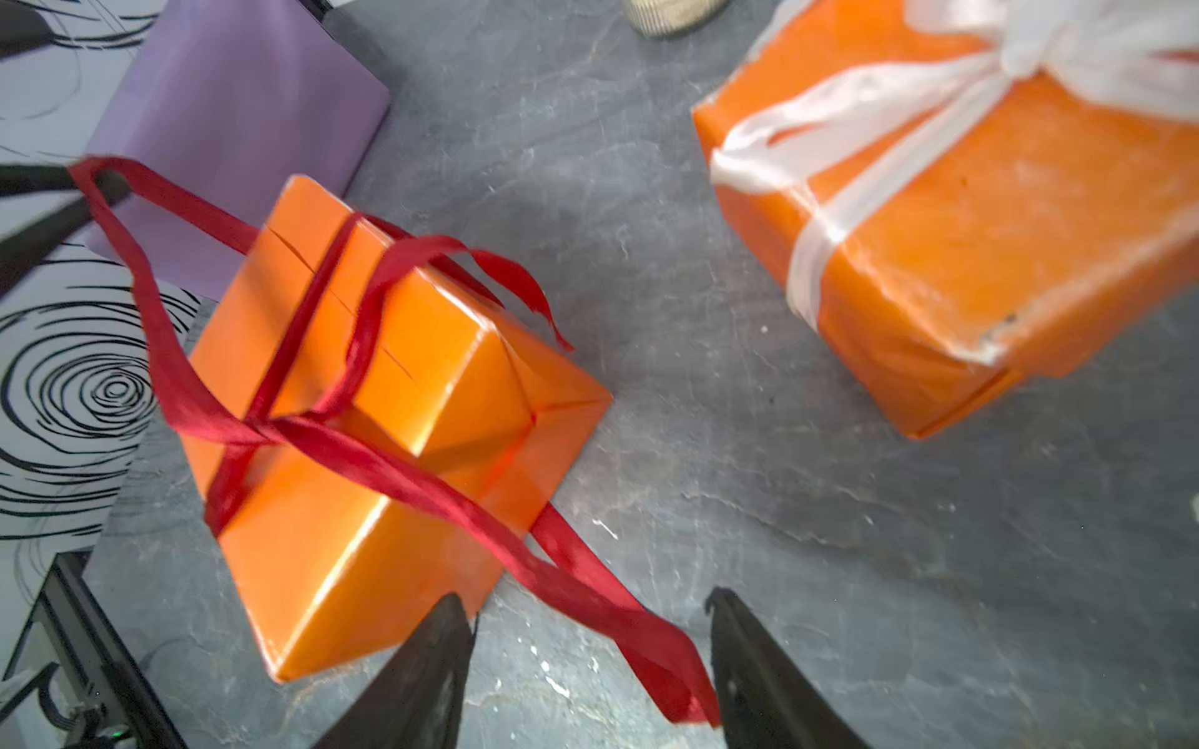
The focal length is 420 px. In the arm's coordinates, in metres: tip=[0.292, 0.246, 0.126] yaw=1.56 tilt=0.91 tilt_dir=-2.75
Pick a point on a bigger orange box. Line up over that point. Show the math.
Bigger orange box: at (312, 537)
Going straight down, the gripper lands at: (699, 575)
Offset right in the image ≈ -0.114 m
Offset up in the image ≈ 0.013 m
Image right, in the arm's axes = (cos(yaw), sin(yaw)) = (cos(1.56), sin(1.56)) = (0.011, 1.000)
Image up, in the arm's axes = (-sin(yaw), cos(yaw)) = (-1.000, 0.011)
Move = offset right × image right + offset up × image up = -0.114 × (0.011, 1.000) + 0.013 × (-1.000, 0.011) = (-0.014, -0.114) m
Target = tip + move = (0.292, 0.246) + (-0.014, -0.114) = (0.278, 0.132) m
Distance to move = √((-0.014)² + (-0.114)²) = 0.115 m
Lined up to begin with (within 0.02 m)? 0.115 ≥ 0.02, so no
